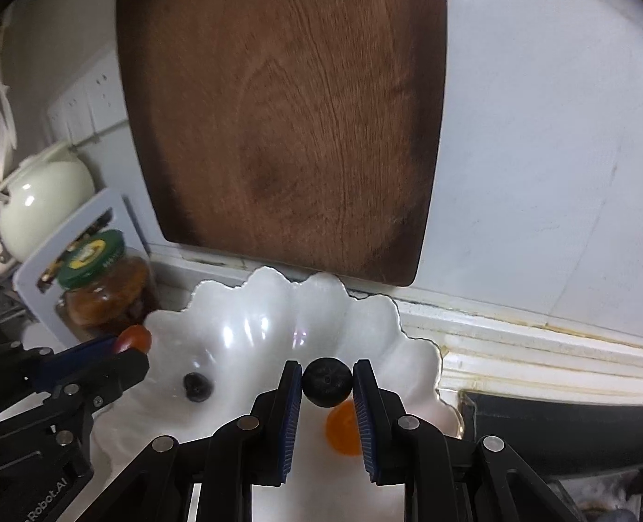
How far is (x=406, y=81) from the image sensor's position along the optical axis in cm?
13.2

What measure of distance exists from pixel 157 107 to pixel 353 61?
0.548 ft

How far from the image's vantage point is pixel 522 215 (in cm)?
17.9

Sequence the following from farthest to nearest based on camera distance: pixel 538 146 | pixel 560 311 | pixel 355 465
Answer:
pixel 560 311, pixel 355 465, pixel 538 146

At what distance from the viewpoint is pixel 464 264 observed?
22.7 centimetres

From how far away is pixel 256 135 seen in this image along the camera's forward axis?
184 mm

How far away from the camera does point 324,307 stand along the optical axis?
0.888ft

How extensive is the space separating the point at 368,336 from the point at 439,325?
0.246 feet

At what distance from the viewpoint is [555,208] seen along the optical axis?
0.535 feet

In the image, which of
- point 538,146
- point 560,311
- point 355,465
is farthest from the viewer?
point 560,311

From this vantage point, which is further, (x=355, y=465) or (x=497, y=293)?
(x=497, y=293)

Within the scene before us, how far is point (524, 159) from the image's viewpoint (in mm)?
155

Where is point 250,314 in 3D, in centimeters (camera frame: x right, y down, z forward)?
(-7.1, 5.3, 27.7)

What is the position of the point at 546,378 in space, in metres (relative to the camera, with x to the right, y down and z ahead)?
(0.249, 0.121, 0.223)

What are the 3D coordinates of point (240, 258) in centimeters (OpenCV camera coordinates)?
(-9.3, -0.4, 32.1)

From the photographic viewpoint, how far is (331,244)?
21.9 cm

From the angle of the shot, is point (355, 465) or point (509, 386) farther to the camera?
point (509, 386)

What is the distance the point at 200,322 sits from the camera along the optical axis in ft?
0.857

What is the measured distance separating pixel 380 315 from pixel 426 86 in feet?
0.606

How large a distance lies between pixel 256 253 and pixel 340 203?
98 millimetres

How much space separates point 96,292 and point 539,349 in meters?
0.442

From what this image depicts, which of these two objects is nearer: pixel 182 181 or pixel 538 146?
pixel 538 146

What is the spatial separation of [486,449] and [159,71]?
0.296 m
